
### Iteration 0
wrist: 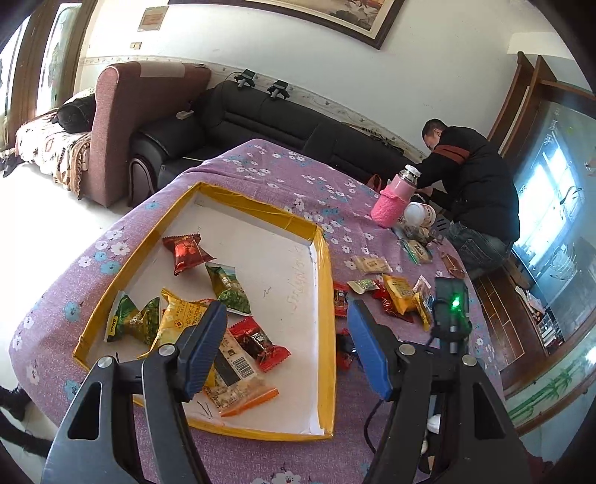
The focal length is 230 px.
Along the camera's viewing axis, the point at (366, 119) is 154.1 cm out.

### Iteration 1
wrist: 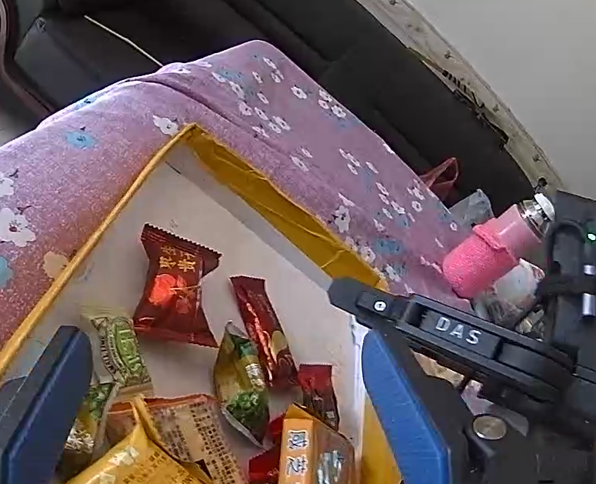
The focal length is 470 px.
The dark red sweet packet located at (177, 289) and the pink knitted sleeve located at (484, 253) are 51.7 cm apart.
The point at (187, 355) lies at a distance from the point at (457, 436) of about 21.3 cm.
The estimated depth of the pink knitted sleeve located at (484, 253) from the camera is 64.4 cm.
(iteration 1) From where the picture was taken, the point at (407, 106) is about 161.5 cm away.
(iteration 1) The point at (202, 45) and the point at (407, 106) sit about 74.1 cm from each other.
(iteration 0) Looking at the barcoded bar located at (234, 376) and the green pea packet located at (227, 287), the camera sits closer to the barcoded bar.
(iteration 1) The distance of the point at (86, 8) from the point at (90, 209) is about 115.7 cm.
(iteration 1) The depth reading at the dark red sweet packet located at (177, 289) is 24.8 cm.
